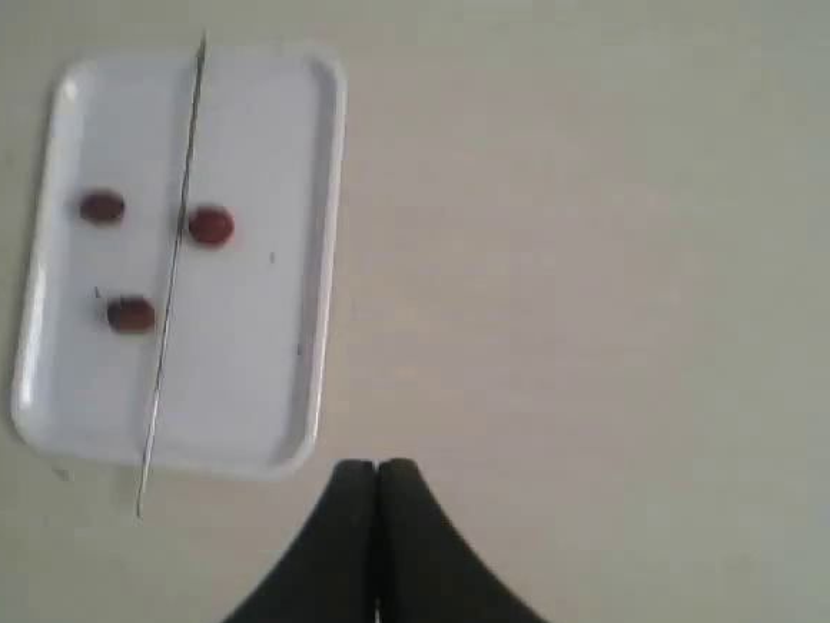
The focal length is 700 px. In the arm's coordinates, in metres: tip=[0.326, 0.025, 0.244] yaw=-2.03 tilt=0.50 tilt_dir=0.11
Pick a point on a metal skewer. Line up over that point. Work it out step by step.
Metal skewer: pixel (202, 50)
Going straight down, the gripper lands at: (500, 410)
Error right in the image ≈ -0.188 m
Error up in the image ≈ 0.215 m
Image right, in the arm's axes = (cos(yaw), sin(yaw)) = (cos(-2.03), sin(-2.03)) = (-0.443, -0.896)
Image up, in the arm's axes = (-sin(yaw), cos(yaw)) = (0.896, -0.443)
Move = error right × image right + error up × image up = -0.188 × (-0.443, -0.896) + 0.215 × (0.896, -0.443) = (0.276, 0.073) m
Goal = tip + move = (0.326, 0.025) + (0.276, 0.073) = (0.602, 0.098) m
Distance to move = √(0.276² + 0.073²) = 0.285 m
Already lined up (within 0.02 m)? 0.285 ≥ 0.02, so no
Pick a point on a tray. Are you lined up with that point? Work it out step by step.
Tray: pixel (249, 307)
Going straight down, the gripper lands at: (500, 410)
Error right in the image ≈ -0.145 m
Error up in the image ≈ 0.054 m
Image right, in the arm's axes = (cos(yaw), sin(yaw)) = (cos(-2.03), sin(-2.03)) = (-0.443, -0.896)
Image up, in the arm's axes = (-sin(yaw), cos(yaw)) = (0.896, -0.443)
Move = error right × image right + error up × image up = -0.145 × (-0.443, -0.896) + 0.054 × (0.896, -0.443) = (0.113, 0.106) m
Goal = tip + move = (0.326, 0.025) + (0.113, 0.106) = (0.439, 0.131) m
Distance to move = √(0.113² + 0.106²) = 0.155 m
Lined up (within 0.02 m)? 0.155 ≥ 0.02, so no
